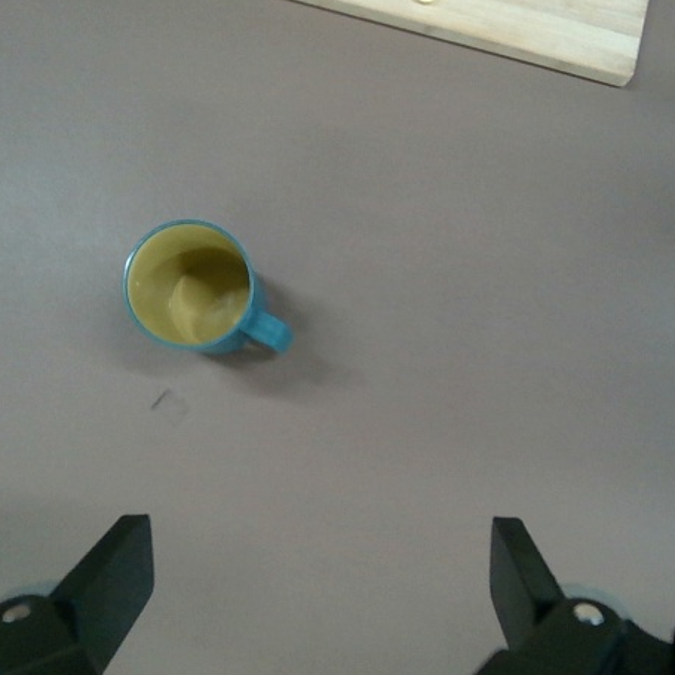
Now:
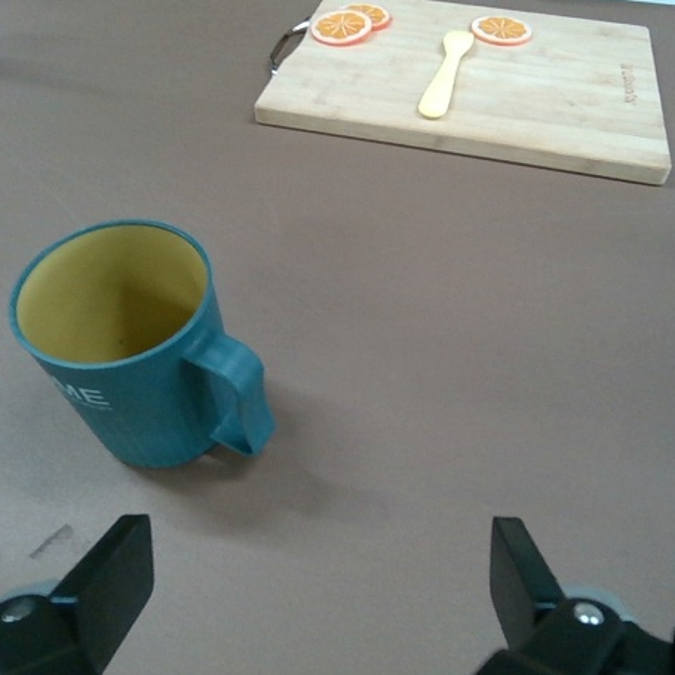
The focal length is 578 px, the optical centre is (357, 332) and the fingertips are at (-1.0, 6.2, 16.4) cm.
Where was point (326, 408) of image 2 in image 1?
[326, 308]
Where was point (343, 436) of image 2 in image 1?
[339, 330]
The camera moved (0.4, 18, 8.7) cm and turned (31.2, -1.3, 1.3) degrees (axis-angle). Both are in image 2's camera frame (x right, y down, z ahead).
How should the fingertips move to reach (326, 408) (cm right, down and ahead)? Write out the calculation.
In image 1: (326, 308)
Lens distortion: small
With the camera's turn undone = (326, 308) rotated by (-31.2, 1.3, -1.3) degrees = (339, 651)
Disparity in y = 651 - 408 = 243 px
Pixels from centre = 651 - 332 = 319 px
Depth = (focal length · move down - pixels from centre · move ahead) / disparity = (578 · 18 - 319 · 8.7) / 243 = (10404 - 2775.3) / 243 = 7628.7 / 243 = 31.4 cm
Right of the camera = (x - centre x) · depth / focal length = (326 - 357) · 31.4 / 578 = -1.7 cm
Down from the camera = (y - centre y) · depth / focal length = (408 - 332) · 31.4 / 578 = 4.1 cm
From the fingertips = (right, down, depth) - fingertips = (-1.7, 4.1, 31.4) - (-1.0, 6.2, 16.4) = (-0.7, -2.1, 15.0) cm
Between the fingers? no
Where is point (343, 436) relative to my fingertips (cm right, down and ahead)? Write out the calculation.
In image 1: (339, 330)
Lens distortion: small
With the camera's turn undone = (339, 330) rotated by (-31.2, 1.3, -1.3) degrees = (355, 680)
Disparity in y = 680 - 436 = 244 px
Pixels from centre = 680 - 332 = 348 px
Depth = (focal length · move down - pixels from centre · move ahead) / disparity = (578 · 18 - 348 · 8.7) / 244 = (10404 - 3027.6) / 244 = 7376.4 / 244 = 30.2 cm
Right of the camera = (x - centre x) · depth / focal length = (343 - 357) · 30.2 / 578 = -0.7 cm
Down from the camera = (y - centre y) · depth / focal length = (436 - 332) · 30.2 / 578 = 5.4 cm
From the fingertips = (right, down, depth) - fingertips = (-0.7, 5.4, 30.2) - (-1.0, 6.2, 16.4) = (0.3, -0.8, 13.8) cm
Between the fingers? no
